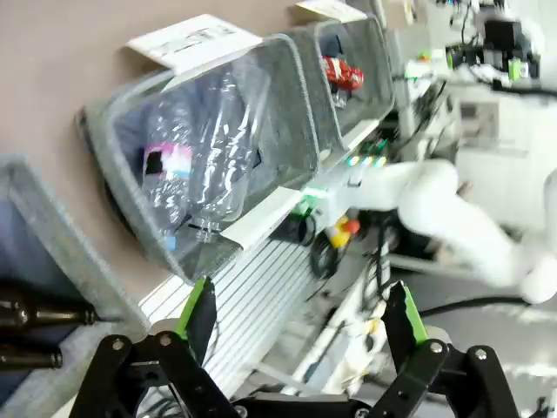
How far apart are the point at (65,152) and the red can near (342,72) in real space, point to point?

Best guess: 0.528 m.

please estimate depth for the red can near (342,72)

Roughly 0.596 m.

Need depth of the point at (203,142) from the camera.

That's 0.364 m.

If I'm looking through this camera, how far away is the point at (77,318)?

It's 0.279 m away.

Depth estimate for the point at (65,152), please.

Looks like 0.279 m.

